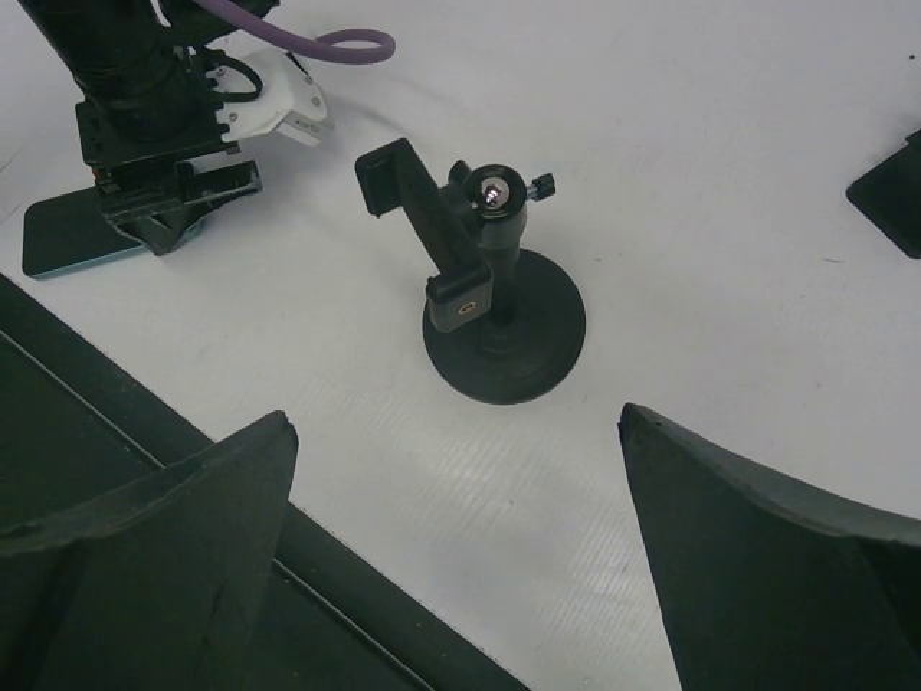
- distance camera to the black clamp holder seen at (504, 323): 367 millimeters
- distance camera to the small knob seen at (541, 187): 231 millimeters
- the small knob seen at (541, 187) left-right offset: 34 millimeters to the right
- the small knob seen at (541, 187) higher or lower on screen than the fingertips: higher
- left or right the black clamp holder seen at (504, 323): right
